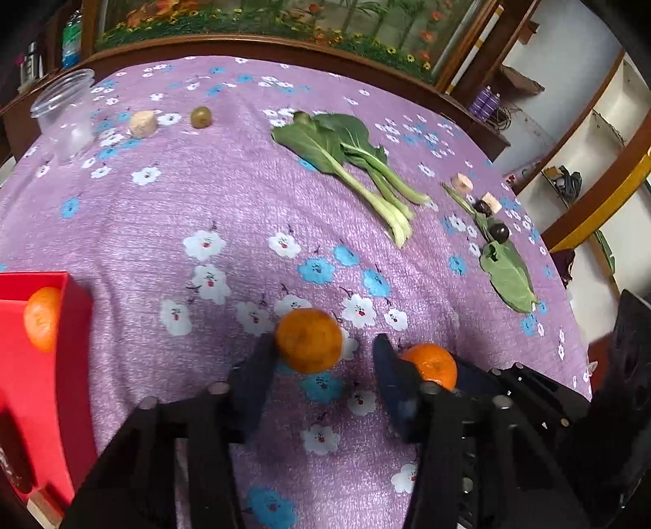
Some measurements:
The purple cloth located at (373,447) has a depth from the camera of 11.3 centimeters.
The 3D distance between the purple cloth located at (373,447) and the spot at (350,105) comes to 42.8 centimeters.
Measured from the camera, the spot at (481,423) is 6.4 centimeters away.
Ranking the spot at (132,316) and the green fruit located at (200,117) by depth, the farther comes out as the green fruit located at (200,117).
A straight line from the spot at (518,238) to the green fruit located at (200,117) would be 45.7 centimeters long.
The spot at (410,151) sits 30.8 centimeters from the camera.
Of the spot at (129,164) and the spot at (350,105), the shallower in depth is the spot at (129,164).
